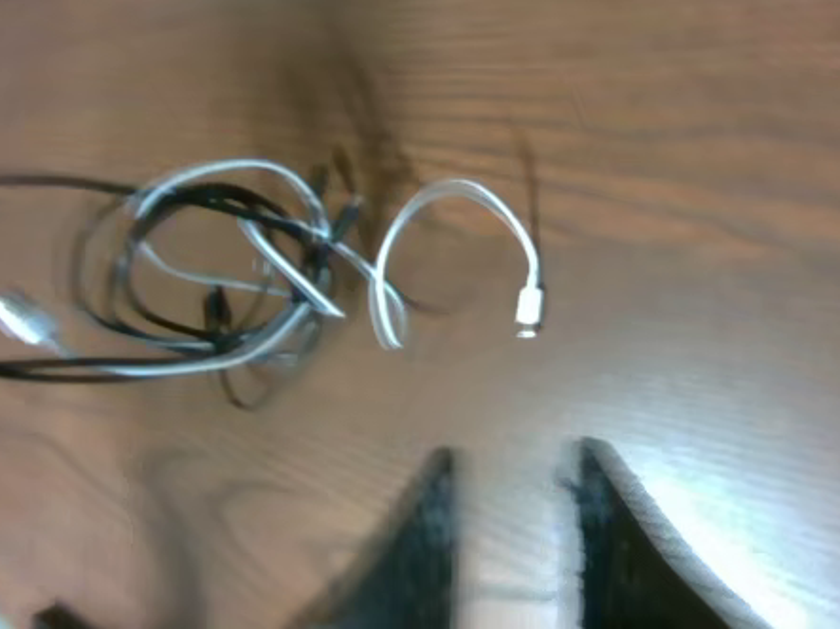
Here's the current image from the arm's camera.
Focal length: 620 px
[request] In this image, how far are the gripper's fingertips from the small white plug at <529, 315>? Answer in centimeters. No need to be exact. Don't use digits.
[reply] twenty-two centimetres
